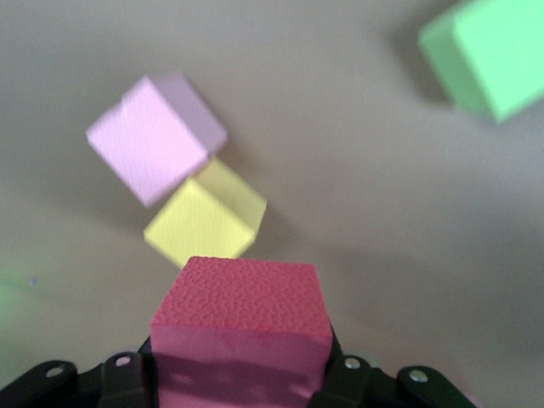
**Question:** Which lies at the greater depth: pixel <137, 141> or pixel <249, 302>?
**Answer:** Farther: pixel <137, 141>

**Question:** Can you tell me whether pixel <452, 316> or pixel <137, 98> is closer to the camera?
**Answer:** Pretty sure it's pixel <137, 98>.

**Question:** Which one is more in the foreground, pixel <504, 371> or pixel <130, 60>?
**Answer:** I'd say pixel <130, 60>.

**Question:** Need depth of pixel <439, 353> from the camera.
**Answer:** It's about 33.9 cm away.

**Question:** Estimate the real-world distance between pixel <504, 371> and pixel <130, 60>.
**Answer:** Roughly 44.1 cm in a straight line.

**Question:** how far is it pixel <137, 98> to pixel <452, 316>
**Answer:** Approximately 32.1 cm.

